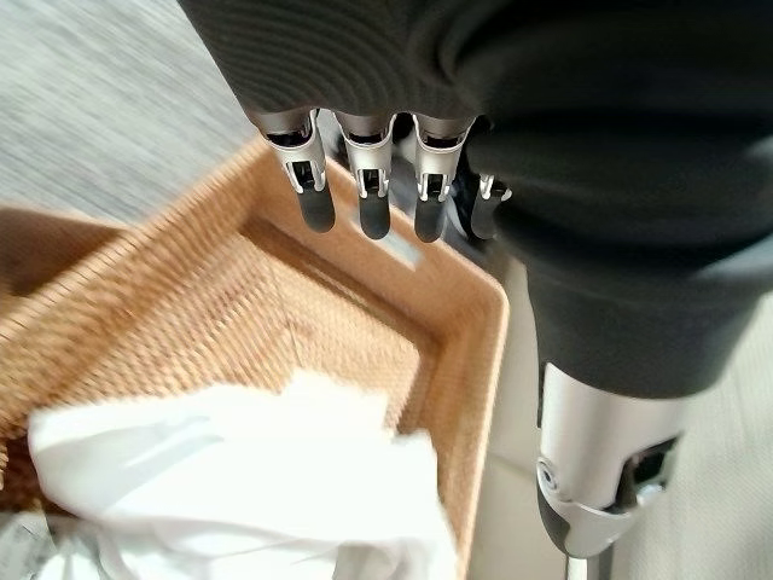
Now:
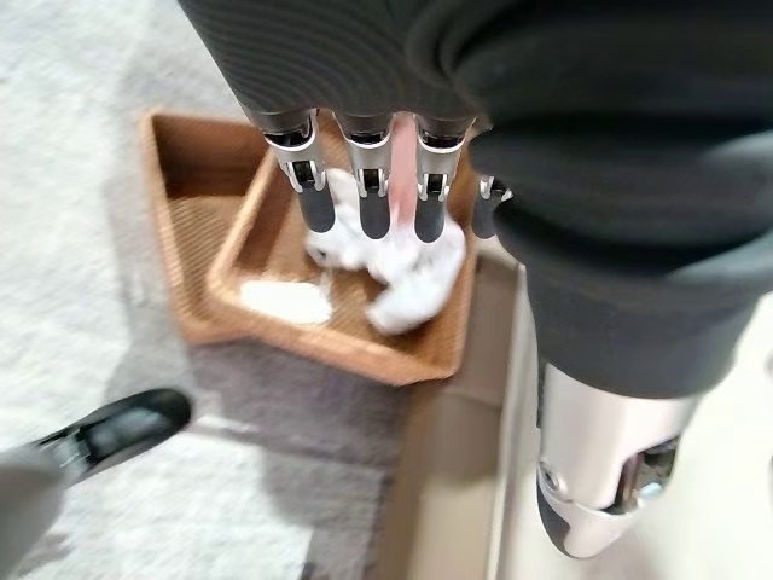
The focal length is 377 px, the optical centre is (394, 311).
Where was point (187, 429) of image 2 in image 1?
out of view
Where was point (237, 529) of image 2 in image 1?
out of view
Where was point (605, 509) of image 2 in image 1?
on the gripper
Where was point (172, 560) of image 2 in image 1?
out of view
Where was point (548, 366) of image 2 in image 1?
on the gripper
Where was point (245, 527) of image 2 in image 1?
out of view
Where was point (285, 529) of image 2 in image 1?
out of view
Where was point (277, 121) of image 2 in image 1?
on the gripper
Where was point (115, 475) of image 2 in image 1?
out of view
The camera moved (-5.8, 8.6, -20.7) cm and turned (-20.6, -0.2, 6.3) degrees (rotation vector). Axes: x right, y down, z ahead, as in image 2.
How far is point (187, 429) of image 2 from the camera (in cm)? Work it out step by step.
Match in image 1: out of view, so can't triangulate
Estimated depth ~ 48.0 cm
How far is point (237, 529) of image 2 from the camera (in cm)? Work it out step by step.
Match in image 1: out of view, so can't triangulate
Estimated depth ~ 47.8 cm
